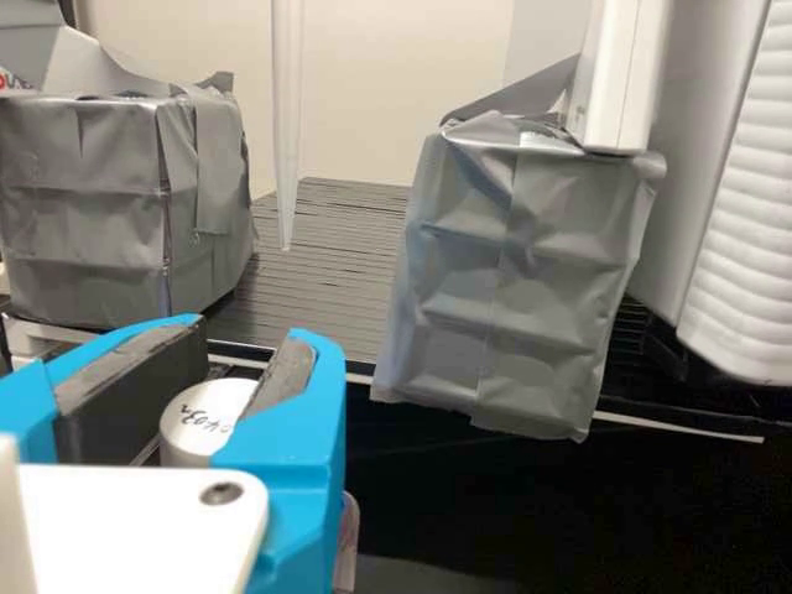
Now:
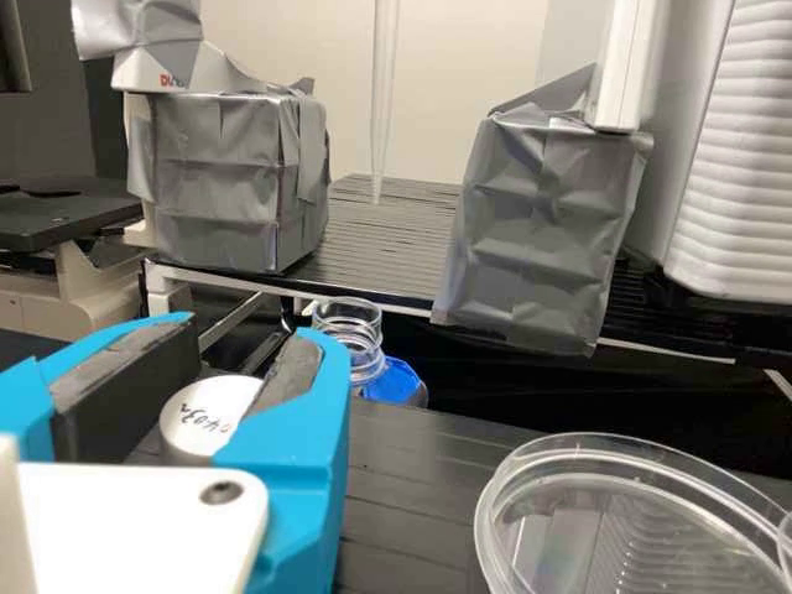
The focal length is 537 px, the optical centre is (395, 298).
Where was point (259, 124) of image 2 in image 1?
[131, 138]
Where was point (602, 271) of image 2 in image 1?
[595, 339]
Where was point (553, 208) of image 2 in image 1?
[528, 256]
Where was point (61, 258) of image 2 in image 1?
out of view
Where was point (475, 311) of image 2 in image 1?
[428, 386]
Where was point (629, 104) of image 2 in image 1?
[632, 118]
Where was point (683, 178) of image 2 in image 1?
[704, 209]
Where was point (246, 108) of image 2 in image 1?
[112, 117]
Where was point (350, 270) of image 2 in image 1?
[276, 318]
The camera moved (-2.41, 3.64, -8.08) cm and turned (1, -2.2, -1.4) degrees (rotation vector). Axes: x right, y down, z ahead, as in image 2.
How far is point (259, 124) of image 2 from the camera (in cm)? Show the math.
In image 1: (131, 138)
Lens distortion: small
Without the rotation = (131, 138) rotated by (-1, 2.2, 1.4) degrees = (161, 145)
Disparity in x = 161 - 259 = -98 px
Pixels from centre = 161 - 395 = -234 px
Depth = (focal length × move right - pixels from centre × move ahead) / disparity = (537 × (-2.41) - (-234) × (-8.08)) / (-98) = (-1294.17 - 1890.72) / (-98) = -3184.89 / (-98) = 32.5 cm
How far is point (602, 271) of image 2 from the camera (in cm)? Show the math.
In image 1: (595, 339)
Lens distortion: small
Without the rotation = (595, 339) rotated by (-1, 2.2, 1.4) degrees = (618, 354)
Disparity in y = 354 - 271 = 83 px
Pixels from centre = 354 - 298 = 56 px
Depth = (focal length × move down - pixels from centre × move ahead) / disparity = (537 × 3.64 - 56 × (-8.08)) / 83 = (1954.68 - (-452.48)) / 83 = 2407.16 / 83 = 29.0 cm
